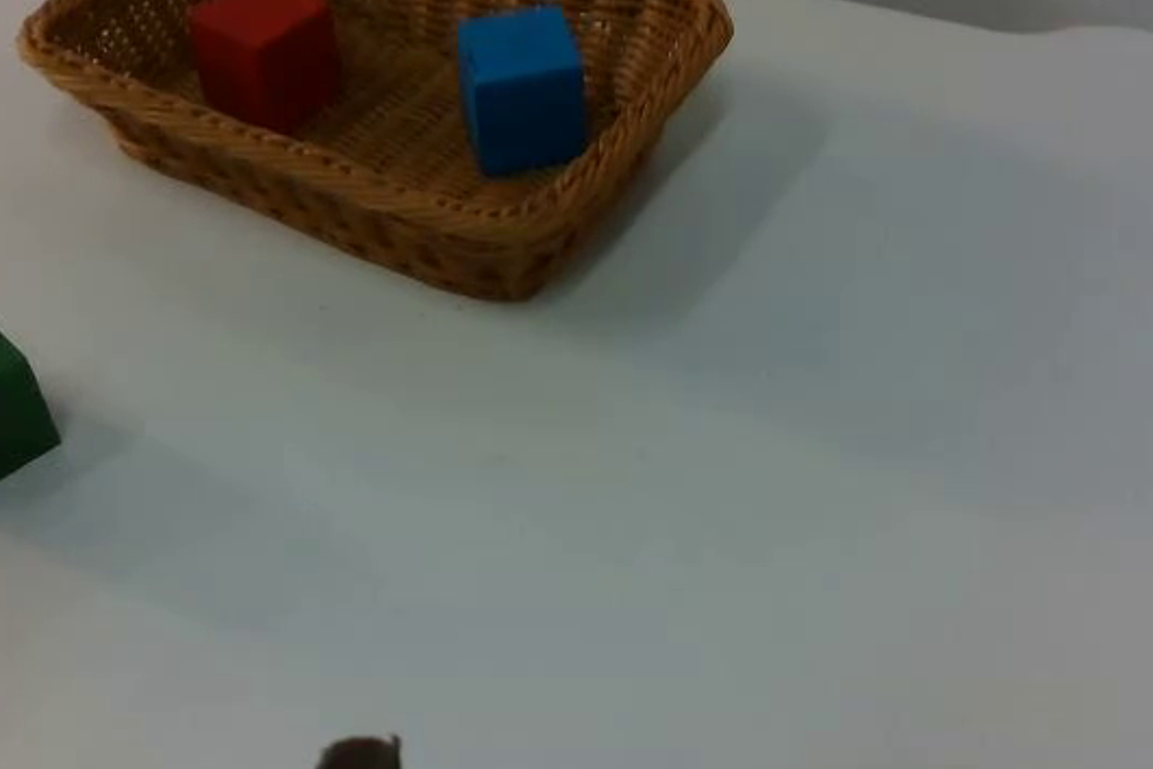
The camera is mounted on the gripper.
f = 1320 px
For a grab at the centre of this view, which way should the robot correct to get the basket located at (378, 179), right or left?
left

Keeping the red cube located at (263, 38) visible while masking the blue cube located at (517, 59), from which side of the image should a card slide in: right or left?
right

If you stood in front of the camera looking at it, would the red cube located at (263, 38) be on your right?
yes

